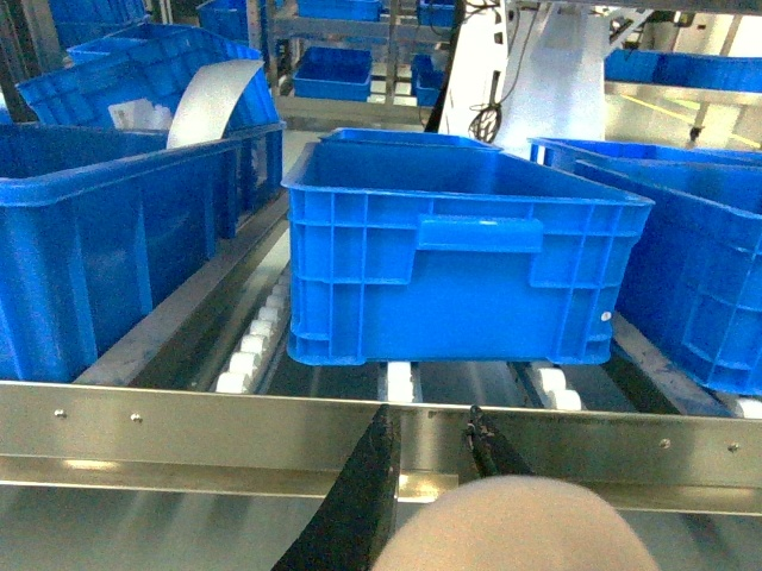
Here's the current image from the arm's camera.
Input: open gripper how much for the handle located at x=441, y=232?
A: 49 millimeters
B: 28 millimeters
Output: B
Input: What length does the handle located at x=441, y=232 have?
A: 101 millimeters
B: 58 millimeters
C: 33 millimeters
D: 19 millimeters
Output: A
